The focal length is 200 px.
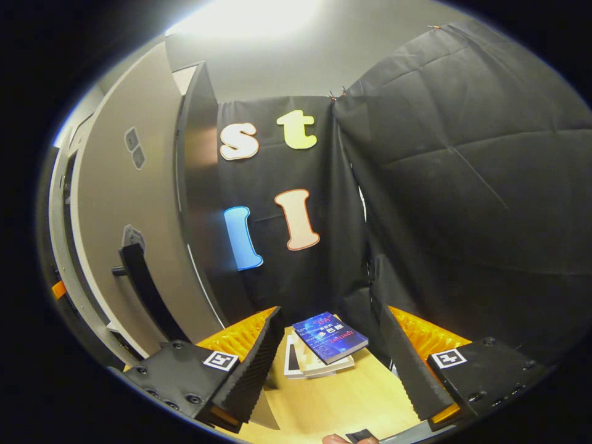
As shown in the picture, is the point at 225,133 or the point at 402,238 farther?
the point at 225,133

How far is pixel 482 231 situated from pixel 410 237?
0.32m

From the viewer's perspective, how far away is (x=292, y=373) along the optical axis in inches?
18.78

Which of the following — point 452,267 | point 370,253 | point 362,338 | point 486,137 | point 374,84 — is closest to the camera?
point 486,137

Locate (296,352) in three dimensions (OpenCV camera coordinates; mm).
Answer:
(-24, 522, 564)

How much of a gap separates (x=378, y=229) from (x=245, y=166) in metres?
0.72

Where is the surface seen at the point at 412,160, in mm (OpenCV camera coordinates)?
(373, -236, 543)

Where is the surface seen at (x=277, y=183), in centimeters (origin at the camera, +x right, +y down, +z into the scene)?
(-9.4, -20.9, 93.8)

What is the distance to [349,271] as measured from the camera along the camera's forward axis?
97.2 cm

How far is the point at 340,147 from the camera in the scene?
1.00 meters

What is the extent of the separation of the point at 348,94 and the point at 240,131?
61.7 cm

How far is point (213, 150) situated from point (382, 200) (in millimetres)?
688

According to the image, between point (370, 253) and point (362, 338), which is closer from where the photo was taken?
point (362, 338)

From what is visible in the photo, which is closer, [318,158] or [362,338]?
[362,338]

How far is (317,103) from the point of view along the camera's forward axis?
3.306 feet

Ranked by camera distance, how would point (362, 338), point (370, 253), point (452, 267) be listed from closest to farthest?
point (452, 267)
point (362, 338)
point (370, 253)

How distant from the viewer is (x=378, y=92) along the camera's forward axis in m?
0.61

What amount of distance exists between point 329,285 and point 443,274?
63.3 centimetres

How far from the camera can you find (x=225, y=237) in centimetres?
58.0

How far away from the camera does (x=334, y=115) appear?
1007 mm

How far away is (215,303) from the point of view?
33.8cm

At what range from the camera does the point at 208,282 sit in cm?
33.4

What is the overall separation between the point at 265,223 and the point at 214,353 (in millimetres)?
851
